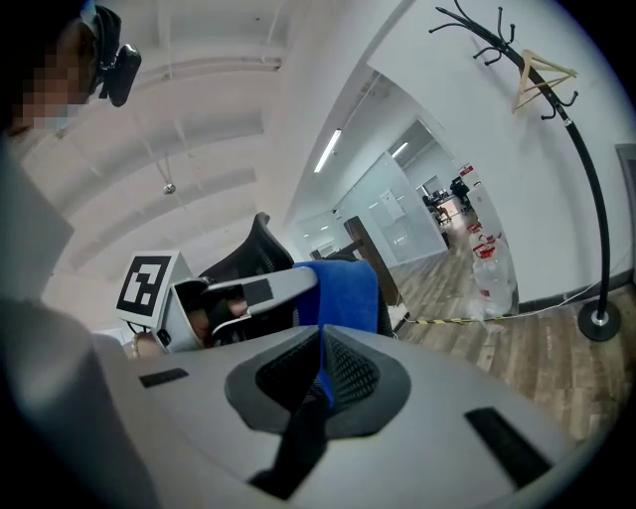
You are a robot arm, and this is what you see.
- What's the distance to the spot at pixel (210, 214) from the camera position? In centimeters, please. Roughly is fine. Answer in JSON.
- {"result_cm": 342}
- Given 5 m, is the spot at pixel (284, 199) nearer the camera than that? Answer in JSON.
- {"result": true}
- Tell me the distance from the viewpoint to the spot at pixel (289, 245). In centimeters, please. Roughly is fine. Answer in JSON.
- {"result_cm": 408}
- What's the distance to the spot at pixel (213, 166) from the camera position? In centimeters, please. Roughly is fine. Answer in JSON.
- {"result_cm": 233}
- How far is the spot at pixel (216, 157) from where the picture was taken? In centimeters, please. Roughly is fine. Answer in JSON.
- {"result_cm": 219}
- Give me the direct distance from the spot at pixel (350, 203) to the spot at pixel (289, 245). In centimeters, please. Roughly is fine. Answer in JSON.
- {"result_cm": 201}
